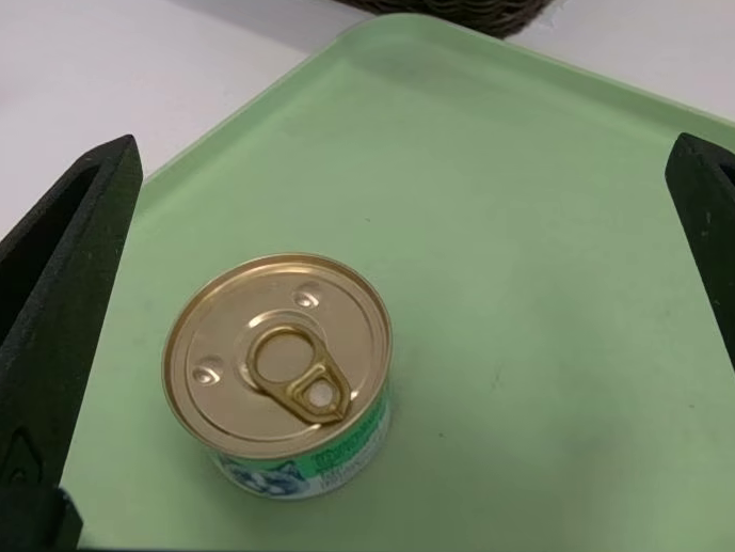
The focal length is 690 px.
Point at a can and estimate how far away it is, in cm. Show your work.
Pixel: (281, 335)
Opposite edges: (277, 255), (277, 498)
Size in pixels = 498 − 255 = 243 px
Actual size ≈ 7.1 cm
Depth = focal length × actual size ÷ size in pixels = 690 × 7.1 ÷ 243 = 20.2 cm
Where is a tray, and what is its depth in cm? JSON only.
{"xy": [437, 159], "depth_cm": 29.6}
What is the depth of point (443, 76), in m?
0.334
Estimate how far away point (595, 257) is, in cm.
25.1
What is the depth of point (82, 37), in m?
0.403
